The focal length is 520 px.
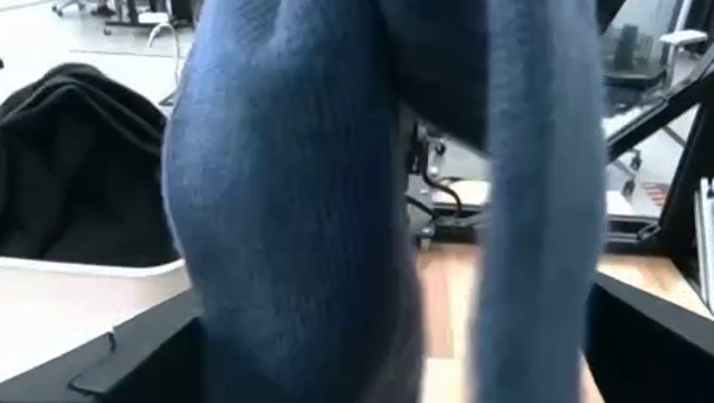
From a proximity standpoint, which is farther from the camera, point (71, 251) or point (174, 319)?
point (71, 251)

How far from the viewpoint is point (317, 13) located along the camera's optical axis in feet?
0.237

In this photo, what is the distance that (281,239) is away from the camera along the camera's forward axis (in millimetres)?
77

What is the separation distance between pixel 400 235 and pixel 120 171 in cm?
40.1

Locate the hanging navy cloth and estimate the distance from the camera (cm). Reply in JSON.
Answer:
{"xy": [331, 160], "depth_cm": 7.4}

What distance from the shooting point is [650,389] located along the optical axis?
0.264ft

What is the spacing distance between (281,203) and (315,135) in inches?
0.44

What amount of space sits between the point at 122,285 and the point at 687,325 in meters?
0.223

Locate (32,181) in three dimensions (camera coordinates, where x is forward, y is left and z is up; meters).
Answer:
(0.404, 0.252, 0.015)

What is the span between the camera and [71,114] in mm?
407

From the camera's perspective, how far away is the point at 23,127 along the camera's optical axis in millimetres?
398

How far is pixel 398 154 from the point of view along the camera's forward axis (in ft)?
0.257

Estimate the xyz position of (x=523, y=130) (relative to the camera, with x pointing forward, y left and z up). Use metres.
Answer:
(0.064, -0.021, 0.009)

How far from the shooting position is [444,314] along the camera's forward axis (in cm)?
55.3

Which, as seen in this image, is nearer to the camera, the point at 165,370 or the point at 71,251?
the point at 165,370

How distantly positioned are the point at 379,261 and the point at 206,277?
0.028 metres

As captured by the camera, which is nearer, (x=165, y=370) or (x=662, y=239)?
(x=165, y=370)

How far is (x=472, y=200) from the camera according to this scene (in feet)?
2.451
